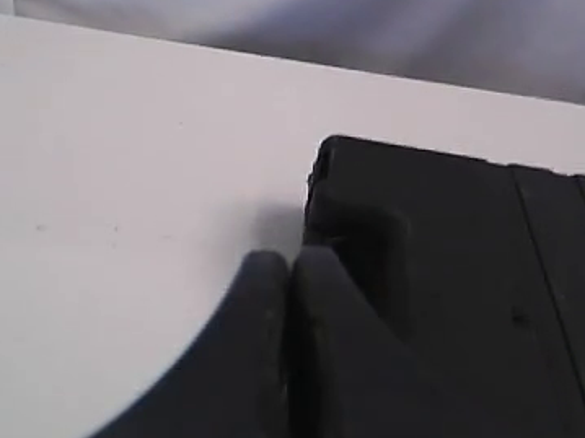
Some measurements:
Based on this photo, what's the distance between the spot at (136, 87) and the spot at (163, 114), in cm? 4.8 cm
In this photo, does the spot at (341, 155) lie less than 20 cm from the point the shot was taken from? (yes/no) No
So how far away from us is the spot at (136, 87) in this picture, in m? 0.616 m
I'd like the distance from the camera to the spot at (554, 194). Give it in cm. 44.8 cm
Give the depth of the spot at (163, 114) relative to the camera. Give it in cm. 58.5 cm
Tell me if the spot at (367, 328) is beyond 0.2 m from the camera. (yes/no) No
